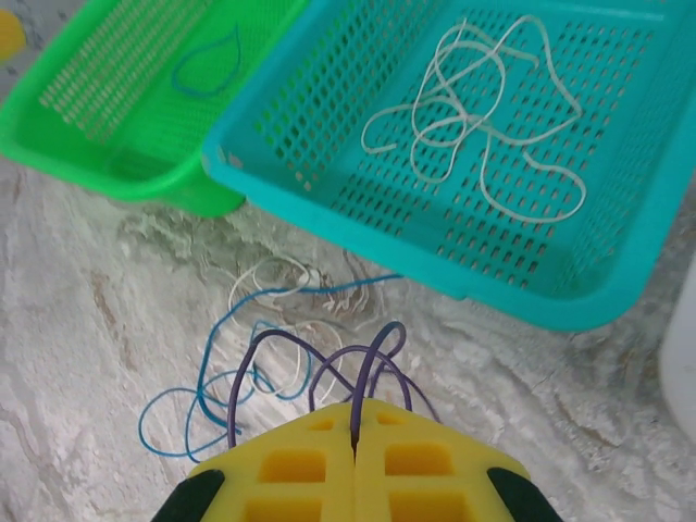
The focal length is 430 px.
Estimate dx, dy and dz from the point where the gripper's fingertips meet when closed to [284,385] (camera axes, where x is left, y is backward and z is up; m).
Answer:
(0.048, -0.213, -0.054)

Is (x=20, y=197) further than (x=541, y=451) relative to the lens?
Yes

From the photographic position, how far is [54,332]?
1.274 feet

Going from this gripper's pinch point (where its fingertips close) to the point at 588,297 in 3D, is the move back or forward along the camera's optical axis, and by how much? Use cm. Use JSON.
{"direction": "forward", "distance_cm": 8.2}

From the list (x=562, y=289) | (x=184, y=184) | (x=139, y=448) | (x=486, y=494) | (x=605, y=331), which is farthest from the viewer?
(x=139, y=448)

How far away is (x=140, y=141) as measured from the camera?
462 millimetres

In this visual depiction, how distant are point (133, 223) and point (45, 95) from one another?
14.7 centimetres

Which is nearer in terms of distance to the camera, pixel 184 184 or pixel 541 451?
pixel 541 451

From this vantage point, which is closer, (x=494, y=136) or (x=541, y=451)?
(x=541, y=451)

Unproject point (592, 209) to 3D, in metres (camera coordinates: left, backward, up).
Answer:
(-0.163, -0.284, 0.035)

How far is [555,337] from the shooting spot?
270mm

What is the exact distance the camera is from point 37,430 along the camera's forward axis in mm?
349

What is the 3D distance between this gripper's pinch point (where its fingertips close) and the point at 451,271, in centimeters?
11.7

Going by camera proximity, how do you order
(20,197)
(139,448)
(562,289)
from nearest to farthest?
(562,289) → (139,448) → (20,197)

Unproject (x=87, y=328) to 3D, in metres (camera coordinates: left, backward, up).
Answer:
(0.235, -0.379, -0.061)

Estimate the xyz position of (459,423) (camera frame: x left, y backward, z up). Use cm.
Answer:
(-6.9, -26.4, -10.1)

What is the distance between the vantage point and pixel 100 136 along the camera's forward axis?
0.453 meters

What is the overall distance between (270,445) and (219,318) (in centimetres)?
28.9

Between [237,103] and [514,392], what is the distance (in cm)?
26.0

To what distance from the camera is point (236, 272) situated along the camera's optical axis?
360 millimetres

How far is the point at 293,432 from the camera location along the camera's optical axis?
76 millimetres

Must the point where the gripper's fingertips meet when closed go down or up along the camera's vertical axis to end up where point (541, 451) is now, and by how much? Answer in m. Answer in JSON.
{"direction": "down", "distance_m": 0.076}

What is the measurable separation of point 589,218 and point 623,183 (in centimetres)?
4.0

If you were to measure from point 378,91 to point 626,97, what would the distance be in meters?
0.195

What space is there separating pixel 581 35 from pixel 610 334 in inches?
10.21

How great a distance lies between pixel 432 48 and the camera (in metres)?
0.399

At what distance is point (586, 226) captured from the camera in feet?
0.898
